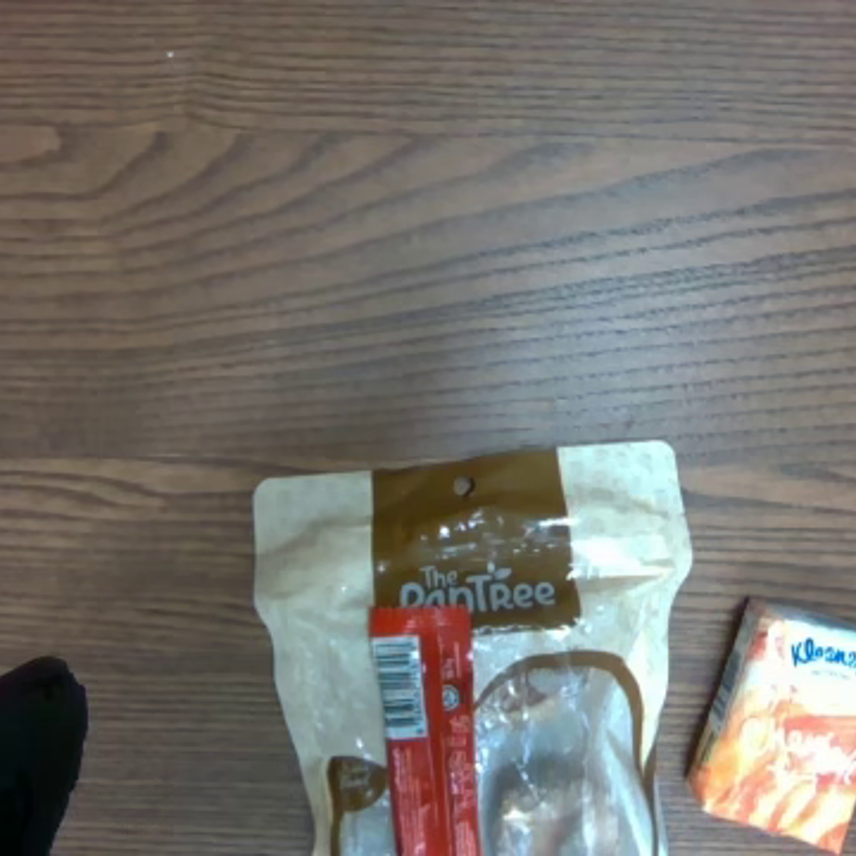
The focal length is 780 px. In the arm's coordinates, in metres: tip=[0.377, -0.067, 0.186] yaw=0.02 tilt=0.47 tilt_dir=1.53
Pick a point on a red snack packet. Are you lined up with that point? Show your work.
Red snack packet: at (422, 638)
Where the gripper would land: (461, 533)
Error right in the image ≈ -0.013 m
Error up in the image ≈ -0.032 m
Image right, in the arm's axes = (cos(yaw), sin(yaw)) = (cos(0.02), sin(0.02)) = (1.000, 0.020)
Image up, in the arm's axes = (-sin(yaw), cos(yaw)) = (-0.020, 1.000)
Move = error right × image right + error up × image up = -0.013 × (1.000, 0.020) + (-0.032) × (-0.020, 1.000) = (-0.012, -0.032) m
New position = tip + move = (0.377, -0.067) + (-0.012, -0.032) = (0.365, -0.099) m
Distance to move = √((-0.012)² + (-0.032)²) = 0.034 m
Lined up (within 0.02 m)? 0.034 ≥ 0.02, so no
